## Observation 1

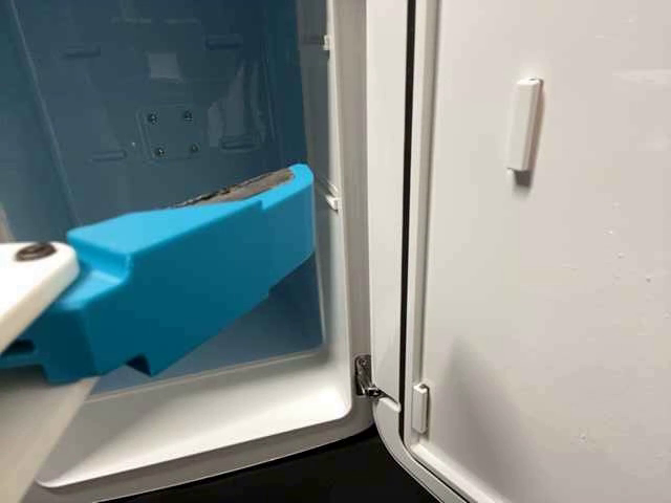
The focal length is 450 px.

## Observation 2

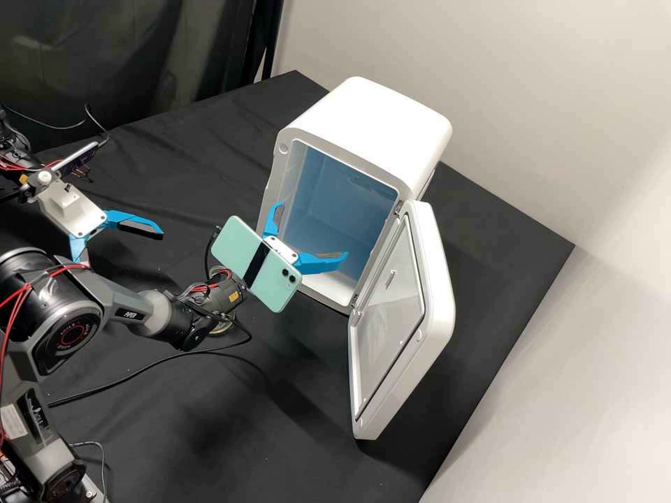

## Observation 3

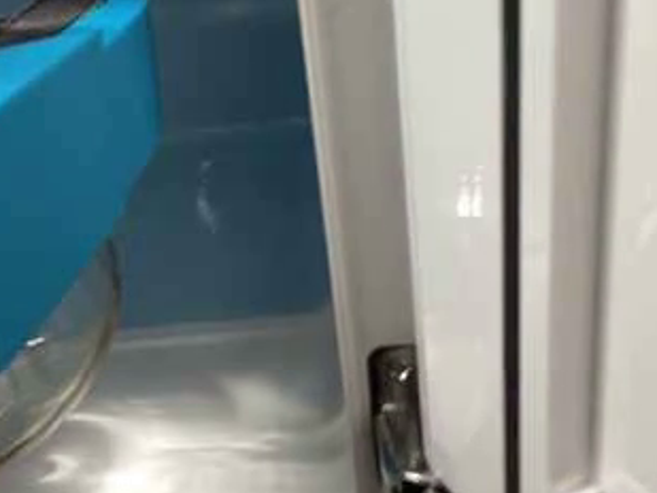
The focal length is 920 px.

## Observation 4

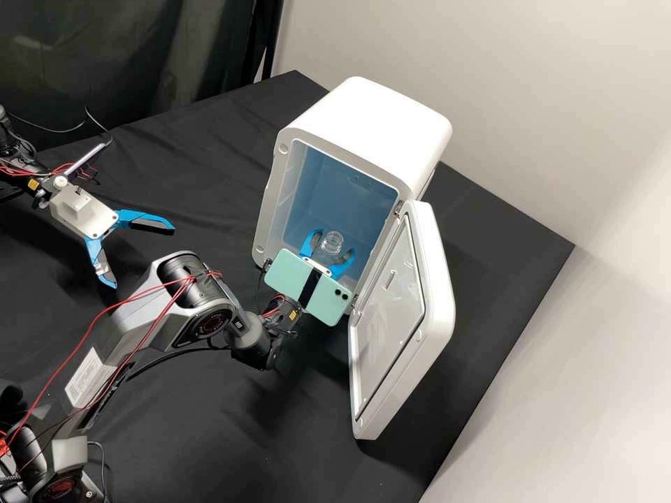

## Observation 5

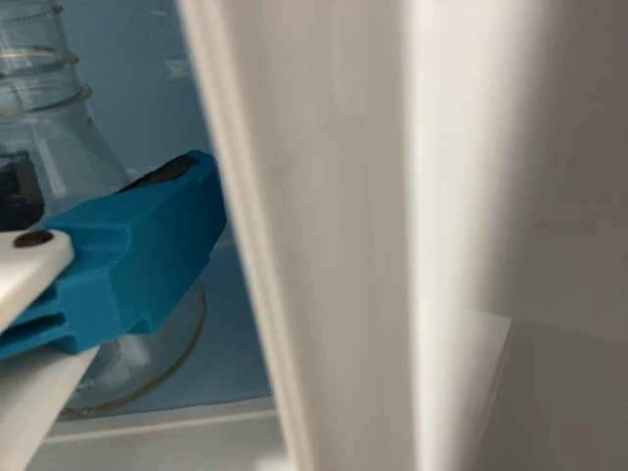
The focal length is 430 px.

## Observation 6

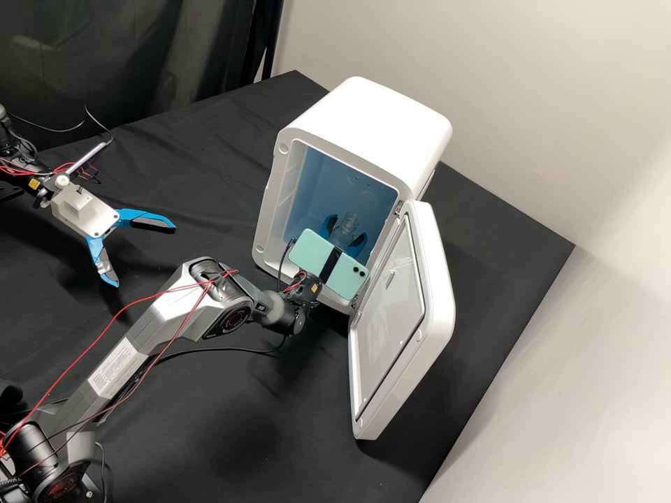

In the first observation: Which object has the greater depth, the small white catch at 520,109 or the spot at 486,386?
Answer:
The spot at 486,386.
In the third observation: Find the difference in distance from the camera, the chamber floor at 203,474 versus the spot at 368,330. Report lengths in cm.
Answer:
5.1 cm.
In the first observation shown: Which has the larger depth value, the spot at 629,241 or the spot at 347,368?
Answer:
The spot at 347,368.
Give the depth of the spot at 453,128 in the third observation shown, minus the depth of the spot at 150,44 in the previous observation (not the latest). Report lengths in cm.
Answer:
-9.2 cm.
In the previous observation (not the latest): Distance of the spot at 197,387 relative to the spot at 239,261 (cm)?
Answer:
8.7 cm.
